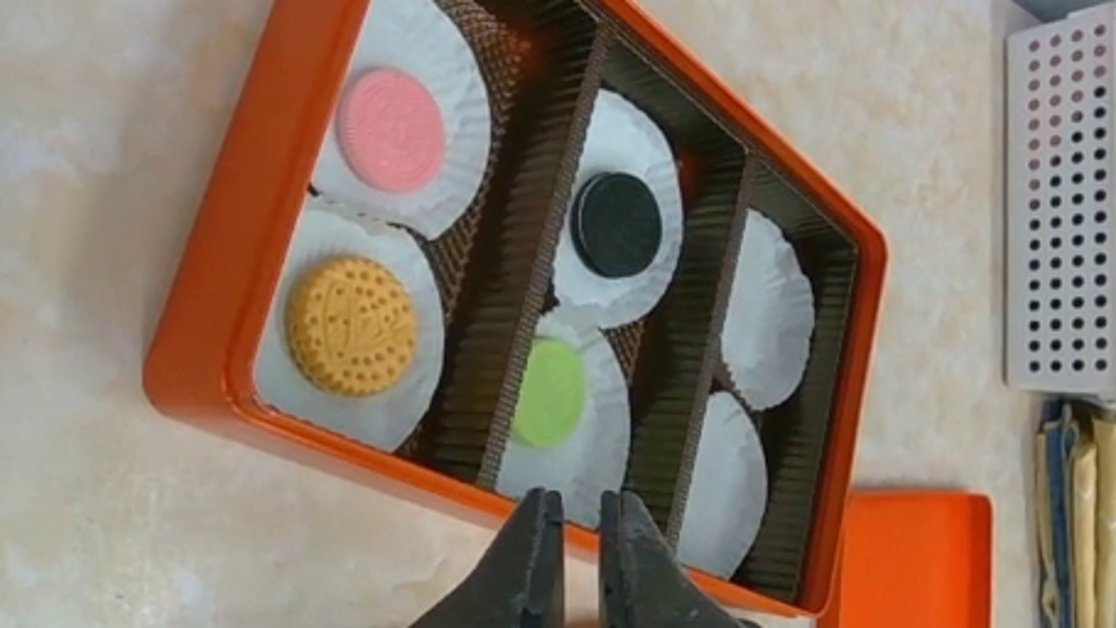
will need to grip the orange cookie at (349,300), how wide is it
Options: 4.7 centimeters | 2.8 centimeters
4.7 centimeters
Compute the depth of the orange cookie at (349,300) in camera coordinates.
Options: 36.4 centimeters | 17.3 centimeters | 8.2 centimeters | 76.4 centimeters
36.4 centimeters
